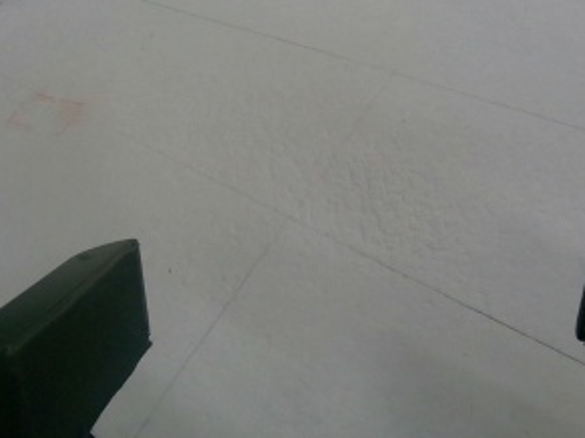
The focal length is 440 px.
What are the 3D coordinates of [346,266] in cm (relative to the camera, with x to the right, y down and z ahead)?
(2.2, 1.9, 17.2)

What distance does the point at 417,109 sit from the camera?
0.202 m

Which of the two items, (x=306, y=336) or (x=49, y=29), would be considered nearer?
(x=306, y=336)

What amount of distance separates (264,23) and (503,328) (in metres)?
0.208

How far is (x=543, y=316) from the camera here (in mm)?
146

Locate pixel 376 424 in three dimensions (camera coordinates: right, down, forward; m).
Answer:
(0.028, 0.069, 0.143)

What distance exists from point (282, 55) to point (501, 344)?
181 millimetres

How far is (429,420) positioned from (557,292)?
6.5 cm

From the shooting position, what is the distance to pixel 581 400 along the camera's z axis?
0.432 ft

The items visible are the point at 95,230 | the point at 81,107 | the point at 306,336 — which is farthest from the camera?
the point at 81,107

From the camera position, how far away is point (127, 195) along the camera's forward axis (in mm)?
218

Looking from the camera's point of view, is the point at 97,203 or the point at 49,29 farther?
the point at 49,29

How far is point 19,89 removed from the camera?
0.281 metres

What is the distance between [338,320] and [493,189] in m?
0.083

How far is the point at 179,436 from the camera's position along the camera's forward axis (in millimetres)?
157

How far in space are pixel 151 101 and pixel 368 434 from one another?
0.201 m

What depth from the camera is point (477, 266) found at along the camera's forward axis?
0.160m

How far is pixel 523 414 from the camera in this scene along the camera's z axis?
13.4 centimetres

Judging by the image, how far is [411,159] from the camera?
18.9 cm

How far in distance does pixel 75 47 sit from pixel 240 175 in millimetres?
167

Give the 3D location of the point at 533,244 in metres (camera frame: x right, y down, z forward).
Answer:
(0.091, 0.010, 0.159)

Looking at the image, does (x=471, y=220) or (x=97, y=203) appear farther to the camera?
(x=97, y=203)

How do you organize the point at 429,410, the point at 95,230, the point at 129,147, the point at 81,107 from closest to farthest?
the point at 429,410 < the point at 95,230 < the point at 129,147 < the point at 81,107
